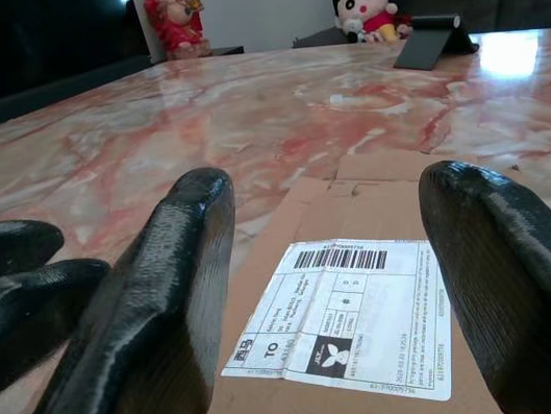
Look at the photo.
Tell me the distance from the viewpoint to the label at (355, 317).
Estimated at 20.4 centimeters.
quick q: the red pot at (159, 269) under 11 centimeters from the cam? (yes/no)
I'd need a view that shows the red pot, and this one doesn't.
